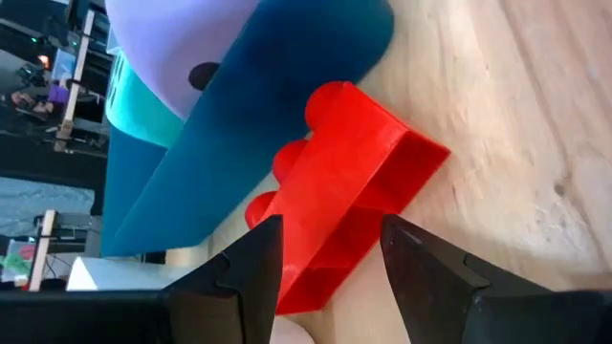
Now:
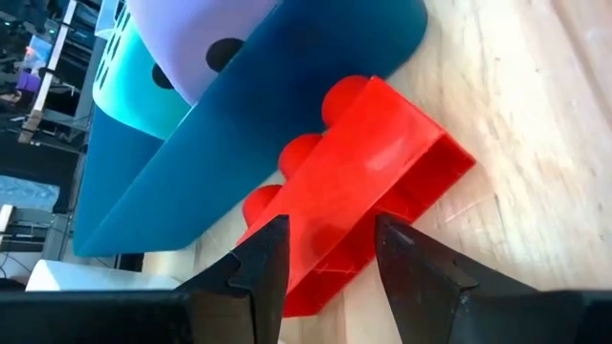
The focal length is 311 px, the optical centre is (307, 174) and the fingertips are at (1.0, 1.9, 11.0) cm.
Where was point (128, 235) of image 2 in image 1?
[147, 235]
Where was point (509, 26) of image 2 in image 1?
[463, 24]
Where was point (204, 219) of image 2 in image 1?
[210, 218]
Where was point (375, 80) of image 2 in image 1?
[347, 86]
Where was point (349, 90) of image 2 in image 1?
[327, 95]
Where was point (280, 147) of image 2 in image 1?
[273, 152]
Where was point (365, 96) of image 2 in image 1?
[340, 101]
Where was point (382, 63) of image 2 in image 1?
[355, 67]
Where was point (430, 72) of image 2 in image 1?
[398, 71]
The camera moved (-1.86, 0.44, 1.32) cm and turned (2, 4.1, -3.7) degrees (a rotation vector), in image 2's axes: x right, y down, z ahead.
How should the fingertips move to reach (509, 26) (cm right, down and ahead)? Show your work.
Match in image 1: (463, 24)
Lens distortion: small
Corrected for the turn = (463, 24) rotated by (-2, -4.1, 3.7) degrees = (442, 51)
Disparity in x = 442 − 509 = -67 px
Pixels from centre = 442 − 307 = 135 px
Depth = (focal length × move right − pixels from centre × move ahead) / disparity = (311 × (-1.86) − 135 × 1.32) / (-67) = (-578.46 − 178.2) / (-67) = -756.66 / (-67) = 11.3 cm
Right of the camera = (x − centre x) × depth / focal length = (509 − 307) × 11.3 / 311 = 7.3 cm
Down from the camera = (y − centre y) × depth / focal length = (26 − 174) × 11.3 / 311 = -5.4 cm
From the fingertips = (right, down, depth) − fingertips = (7.3, -5.4, 11.3) − (1.0, 1.9, 11.0) = (6.3, -7.3, 0.3) cm
Between the fingers? no
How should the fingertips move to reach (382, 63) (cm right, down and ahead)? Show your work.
Match in image 1: (355, 67)
Lens distortion: small
Corrected for the turn = (355, 67) rotated by (-2, -4.1, 3.7) degrees = (338, 82)
Disparity in x = 338 − 382 = -44 px
Pixels from centre = 338 − 307 = 31 px
Depth = (focal length × move right − pixels from centre × move ahead) / disparity = (311 × (-1.86) − 31 × 1.32) / (-44) = (-578.46 − 40.92) / (-44) = -619.38 / (-44) = 14.1 cm
Right of the camera = (x − centre x) × depth / focal length = (382 − 307) × 14.1 / 311 = 3.4 cm
Down from the camera = (y − centre y) × depth / focal length = (63 − 174) × 14.1 / 311 = -5.0 cm
From the fingertips = (right, down, depth) − fingertips = (3.4, -5.0, 14.1) − (1.0, 1.9, 11.0) = (2.4, -6.9, 3.1) cm
Between the fingers? no
